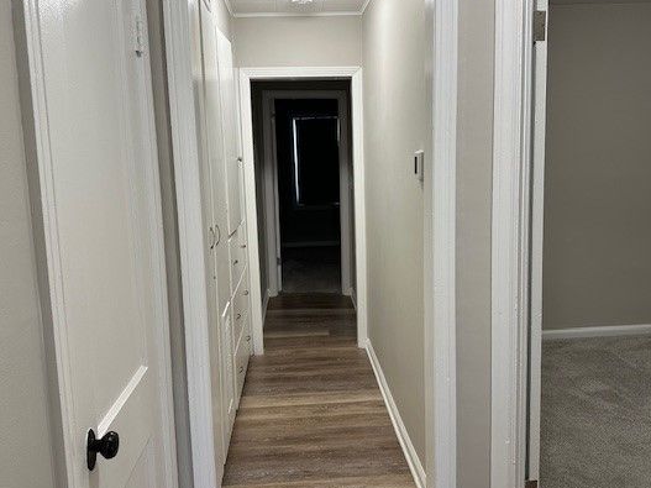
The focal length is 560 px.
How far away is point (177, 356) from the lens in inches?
65.5

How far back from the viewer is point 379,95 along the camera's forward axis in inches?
126

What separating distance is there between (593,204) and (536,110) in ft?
9.06

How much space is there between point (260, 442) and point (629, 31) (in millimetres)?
3598

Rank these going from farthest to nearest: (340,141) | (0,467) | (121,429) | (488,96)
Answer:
(340,141)
(488,96)
(121,429)
(0,467)

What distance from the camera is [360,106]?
12.7 feet

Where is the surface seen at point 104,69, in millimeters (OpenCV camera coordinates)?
(-485, -382, 1217)

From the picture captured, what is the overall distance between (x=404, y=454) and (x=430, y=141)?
1.69 m

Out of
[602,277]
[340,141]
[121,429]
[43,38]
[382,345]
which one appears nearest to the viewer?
[43,38]

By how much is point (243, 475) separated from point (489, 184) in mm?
1784

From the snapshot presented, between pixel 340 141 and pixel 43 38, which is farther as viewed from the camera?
pixel 340 141

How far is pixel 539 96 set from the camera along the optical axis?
158 centimetres

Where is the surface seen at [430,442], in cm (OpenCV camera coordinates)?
(33, 63, 179)

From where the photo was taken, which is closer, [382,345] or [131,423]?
[131,423]

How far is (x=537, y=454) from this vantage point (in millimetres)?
1767

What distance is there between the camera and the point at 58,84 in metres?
0.97

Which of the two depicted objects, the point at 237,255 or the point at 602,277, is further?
the point at 602,277

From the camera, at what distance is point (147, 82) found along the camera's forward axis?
1472 millimetres

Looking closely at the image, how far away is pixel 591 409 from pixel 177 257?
98.0 inches

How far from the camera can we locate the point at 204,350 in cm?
168

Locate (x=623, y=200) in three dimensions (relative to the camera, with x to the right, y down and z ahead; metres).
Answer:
(2.15, -0.31, 4.03)

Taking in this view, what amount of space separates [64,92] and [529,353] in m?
1.43

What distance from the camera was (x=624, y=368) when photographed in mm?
3596
